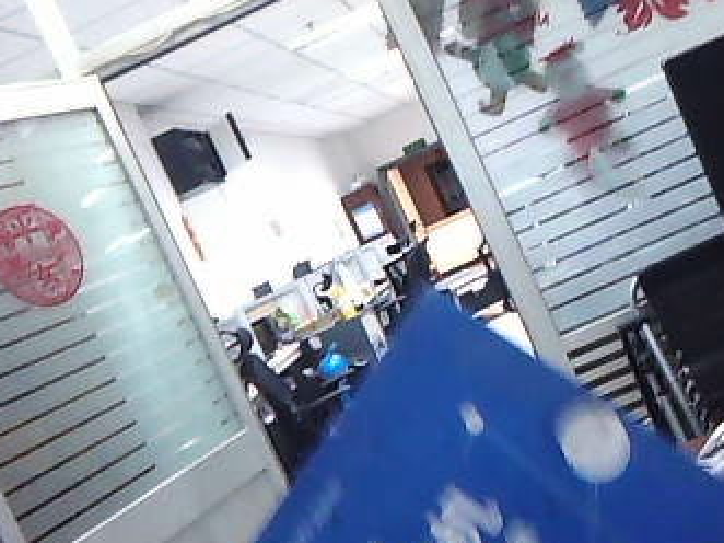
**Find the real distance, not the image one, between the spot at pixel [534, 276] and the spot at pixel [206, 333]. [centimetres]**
97.7 cm

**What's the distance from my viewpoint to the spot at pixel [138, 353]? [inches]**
109.0 in

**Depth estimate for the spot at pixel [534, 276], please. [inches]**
108.8 in

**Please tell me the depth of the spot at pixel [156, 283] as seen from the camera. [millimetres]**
2892 mm

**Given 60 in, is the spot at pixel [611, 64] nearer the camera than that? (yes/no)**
no

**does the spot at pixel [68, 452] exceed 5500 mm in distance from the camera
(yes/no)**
no

